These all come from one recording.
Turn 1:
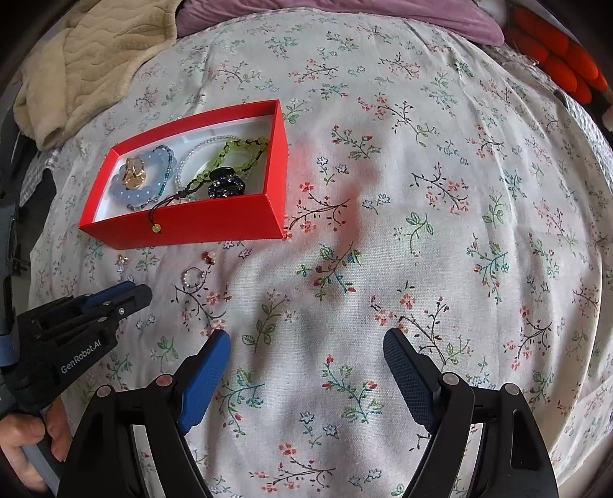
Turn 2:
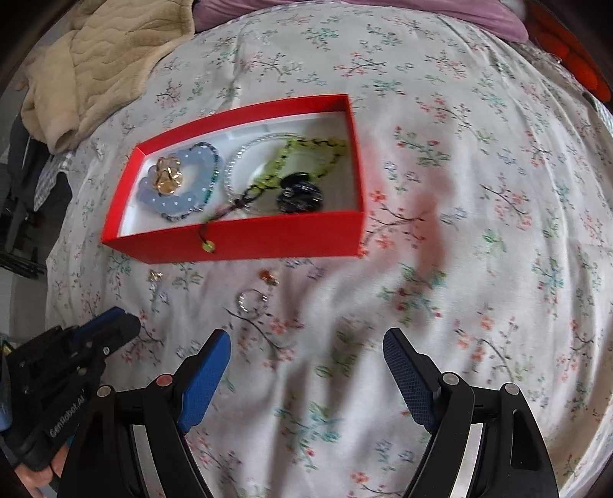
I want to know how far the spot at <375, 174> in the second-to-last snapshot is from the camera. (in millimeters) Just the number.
173
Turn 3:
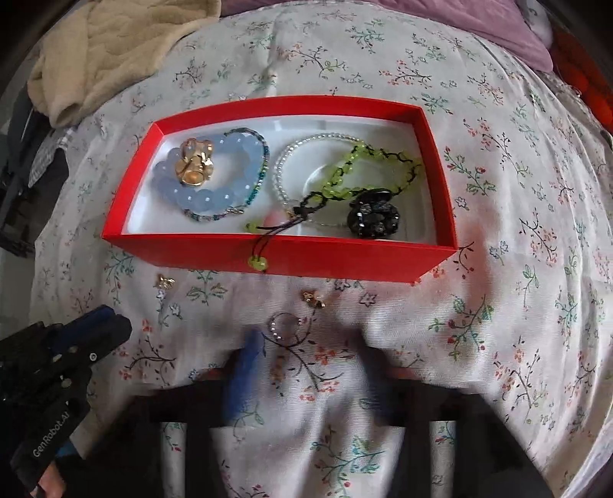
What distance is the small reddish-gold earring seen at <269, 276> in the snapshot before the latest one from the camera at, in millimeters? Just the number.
157
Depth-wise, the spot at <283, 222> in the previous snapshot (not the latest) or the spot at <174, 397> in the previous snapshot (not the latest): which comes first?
spot at <174, 397> in the previous snapshot (not the latest)
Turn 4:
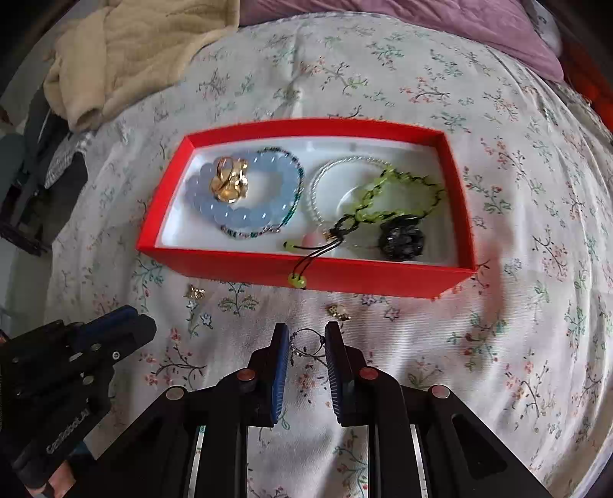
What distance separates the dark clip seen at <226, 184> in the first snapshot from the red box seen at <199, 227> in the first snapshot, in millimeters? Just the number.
37
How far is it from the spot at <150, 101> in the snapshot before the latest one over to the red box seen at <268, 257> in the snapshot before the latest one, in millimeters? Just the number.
339
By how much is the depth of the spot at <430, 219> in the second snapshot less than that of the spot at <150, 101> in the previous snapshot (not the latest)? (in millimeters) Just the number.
77
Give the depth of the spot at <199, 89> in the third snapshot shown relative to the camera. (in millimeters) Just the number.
201
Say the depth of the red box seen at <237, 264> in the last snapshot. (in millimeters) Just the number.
113
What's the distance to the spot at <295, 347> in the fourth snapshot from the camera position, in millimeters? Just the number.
141
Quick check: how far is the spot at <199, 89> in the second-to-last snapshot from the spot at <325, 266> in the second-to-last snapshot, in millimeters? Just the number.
271
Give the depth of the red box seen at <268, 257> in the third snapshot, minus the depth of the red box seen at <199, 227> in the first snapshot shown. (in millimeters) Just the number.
-44
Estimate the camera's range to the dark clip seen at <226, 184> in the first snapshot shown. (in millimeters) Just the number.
136
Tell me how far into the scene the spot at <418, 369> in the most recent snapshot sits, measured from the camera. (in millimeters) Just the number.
124
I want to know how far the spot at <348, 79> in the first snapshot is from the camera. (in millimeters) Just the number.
207
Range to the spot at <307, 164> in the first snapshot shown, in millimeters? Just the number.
187
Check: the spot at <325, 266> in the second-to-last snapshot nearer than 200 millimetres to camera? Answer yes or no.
yes
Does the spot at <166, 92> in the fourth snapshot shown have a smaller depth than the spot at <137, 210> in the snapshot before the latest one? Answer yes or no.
no
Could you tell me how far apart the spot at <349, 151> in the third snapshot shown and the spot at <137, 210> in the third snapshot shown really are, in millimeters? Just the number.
134
